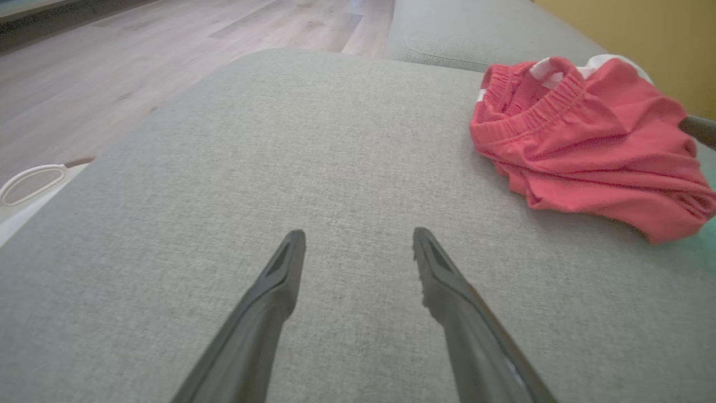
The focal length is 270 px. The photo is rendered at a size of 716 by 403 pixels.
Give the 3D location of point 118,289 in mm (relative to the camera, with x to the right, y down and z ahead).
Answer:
(-126, 40, 140)

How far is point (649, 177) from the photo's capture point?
0.154 m

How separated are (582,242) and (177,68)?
4.825 feet

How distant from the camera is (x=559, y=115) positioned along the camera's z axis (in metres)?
0.168

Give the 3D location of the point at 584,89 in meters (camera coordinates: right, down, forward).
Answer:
(0.143, -0.079, 0.166)

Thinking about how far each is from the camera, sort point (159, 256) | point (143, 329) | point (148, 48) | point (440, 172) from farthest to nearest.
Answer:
1. point (148, 48)
2. point (440, 172)
3. point (159, 256)
4. point (143, 329)

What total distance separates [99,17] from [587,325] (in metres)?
2.532

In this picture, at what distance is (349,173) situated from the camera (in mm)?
196

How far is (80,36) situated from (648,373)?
223.2 cm

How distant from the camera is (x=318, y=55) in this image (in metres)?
0.370

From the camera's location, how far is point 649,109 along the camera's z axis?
0.179 meters

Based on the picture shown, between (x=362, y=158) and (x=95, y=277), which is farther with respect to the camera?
(x=362, y=158)

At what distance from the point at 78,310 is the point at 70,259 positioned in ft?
0.118

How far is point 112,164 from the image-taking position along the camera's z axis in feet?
0.681

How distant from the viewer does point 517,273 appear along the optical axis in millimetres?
154

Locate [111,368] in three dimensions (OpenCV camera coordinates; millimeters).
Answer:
(-113, 71, 120)

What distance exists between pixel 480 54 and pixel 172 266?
1.991 feet

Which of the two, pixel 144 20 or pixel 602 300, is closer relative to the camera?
pixel 602 300

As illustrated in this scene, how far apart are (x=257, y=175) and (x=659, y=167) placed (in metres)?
0.255

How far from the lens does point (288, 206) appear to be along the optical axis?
6.88 inches

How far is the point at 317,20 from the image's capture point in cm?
178.4

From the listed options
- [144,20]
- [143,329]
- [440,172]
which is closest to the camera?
[143,329]

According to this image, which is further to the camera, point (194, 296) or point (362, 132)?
point (362, 132)
